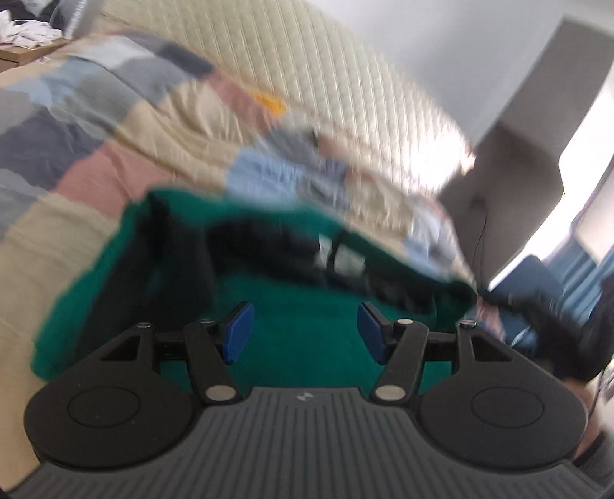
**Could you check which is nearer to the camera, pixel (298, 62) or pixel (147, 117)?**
pixel (147, 117)

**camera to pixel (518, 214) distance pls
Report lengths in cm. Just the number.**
135.3

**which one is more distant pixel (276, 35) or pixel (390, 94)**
pixel (390, 94)

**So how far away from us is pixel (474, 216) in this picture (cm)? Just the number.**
159.9

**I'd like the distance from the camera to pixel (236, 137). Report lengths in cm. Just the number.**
63.8

